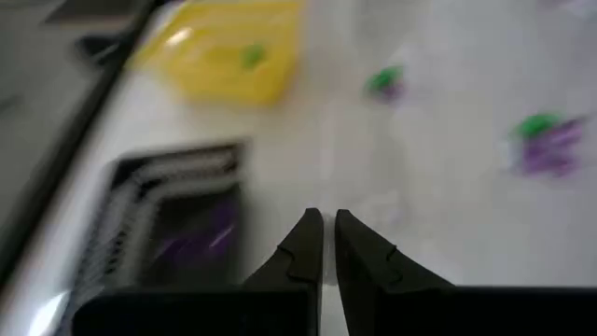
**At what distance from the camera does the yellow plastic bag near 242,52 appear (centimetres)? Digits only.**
36.2

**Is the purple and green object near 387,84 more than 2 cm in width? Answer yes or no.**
yes

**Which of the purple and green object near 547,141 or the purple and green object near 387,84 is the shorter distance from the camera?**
purple and green object near 547,141

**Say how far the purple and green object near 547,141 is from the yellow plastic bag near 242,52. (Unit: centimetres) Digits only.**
31.5

